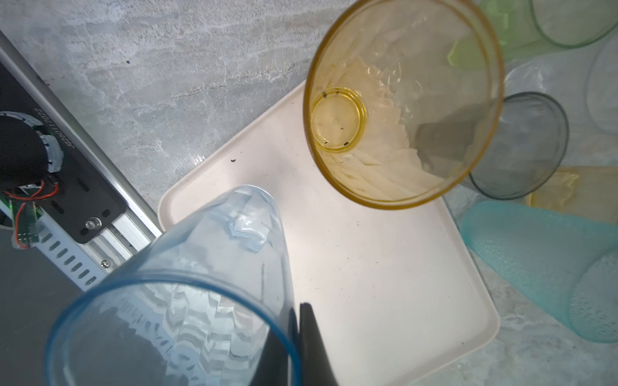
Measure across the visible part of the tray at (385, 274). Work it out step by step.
Actual size ≈ 41.3 cm
Opposite edges: (225, 144), (462, 356)
Size in pixels = sqrt((462 - 225)^2 + (356 - 144)^2) = 318 px
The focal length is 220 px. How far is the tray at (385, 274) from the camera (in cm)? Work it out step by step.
Distance from the camera = focal length * actual size / size in pixels = 220 * 41.3 / 318 = 28.6 cm
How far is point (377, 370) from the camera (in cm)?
31.0
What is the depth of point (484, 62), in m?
0.090
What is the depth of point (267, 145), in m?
0.234
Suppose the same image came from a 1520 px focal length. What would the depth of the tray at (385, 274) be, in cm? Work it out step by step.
Distance from the camera = focal length * actual size / size in pixels = 1520 * 41.3 / 318 = 197.4 cm
